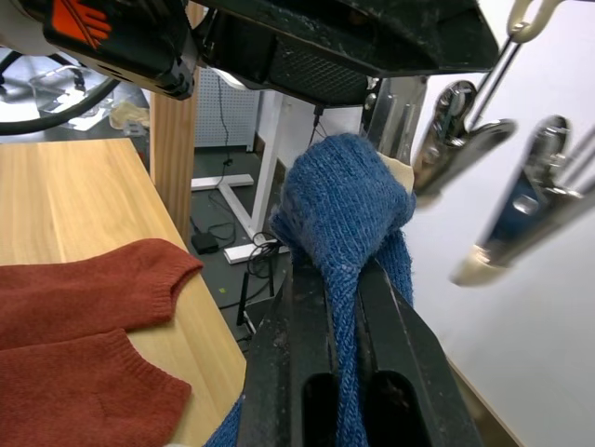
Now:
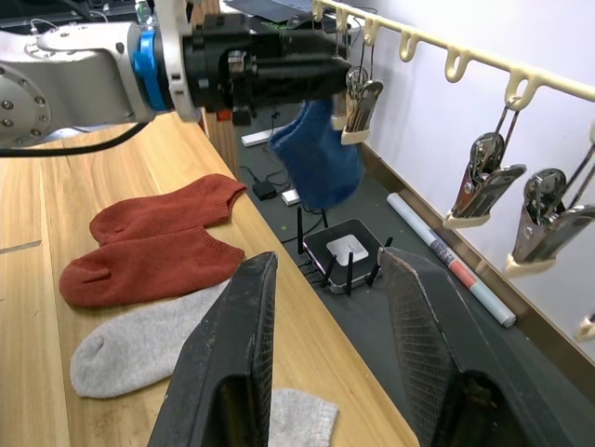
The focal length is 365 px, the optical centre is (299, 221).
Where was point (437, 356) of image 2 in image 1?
on the gripper
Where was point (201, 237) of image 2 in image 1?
[118, 351]
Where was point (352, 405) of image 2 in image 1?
out of view
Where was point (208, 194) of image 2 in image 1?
[142, 271]
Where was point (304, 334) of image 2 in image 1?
out of view
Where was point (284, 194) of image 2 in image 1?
[227, 250]
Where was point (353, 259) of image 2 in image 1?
hidden
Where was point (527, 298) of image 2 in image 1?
[486, 400]
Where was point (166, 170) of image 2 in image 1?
[81, 222]
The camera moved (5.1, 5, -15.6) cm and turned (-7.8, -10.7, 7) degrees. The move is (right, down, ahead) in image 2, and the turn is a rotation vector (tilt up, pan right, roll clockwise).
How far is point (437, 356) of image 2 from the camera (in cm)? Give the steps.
Same point in image 1: it moves with the camera, so can't triangulate
Depth ~ 6.5 cm
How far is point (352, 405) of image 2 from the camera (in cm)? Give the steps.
Same point in image 1: out of view, so can't triangulate
Depth ~ 32.0 cm
